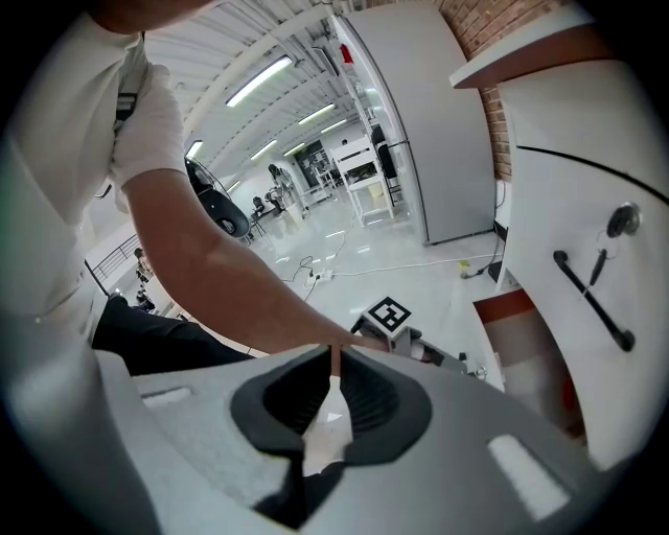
> Let me know the depth of the surface at column 433, row 181.
[A] 38 cm
[B] 80 cm
B
> Along the viewing direction, how far away is the surface at column 435, row 201?
[A] 42 cm
[B] 87 cm
B
> Does the camera see the surface at column 416, row 245 at a greater distance than the surface at column 421, row 282?
[A] No
[B] Yes
B
> Is the surface at column 441, row 215 or is the surface at column 447, row 143 the farther one from the camera?
[A] the surface at column 447, row 143
[B] the surface at column 441, row 215
B
> What is the depth value of the surface at column 429, row 271?
[A] 91 cm
[B] 46 cm
[C] 23 cm
A
> how far is the surface at column 416, row 245 from the surface at column 435, row 201 in real life
[A] 20 cm
[B] 69 cm
[C] 38 cm
[D] 11 cm
C
